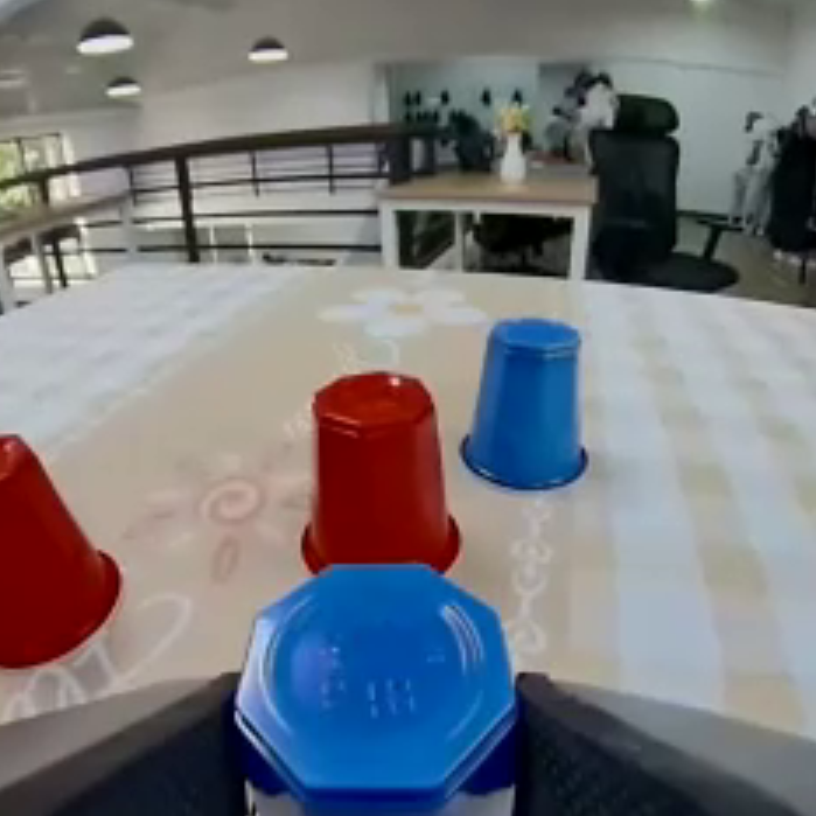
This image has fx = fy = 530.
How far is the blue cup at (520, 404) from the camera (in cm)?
27.0
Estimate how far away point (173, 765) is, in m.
0.068
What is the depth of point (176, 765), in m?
0.069
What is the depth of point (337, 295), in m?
0.605
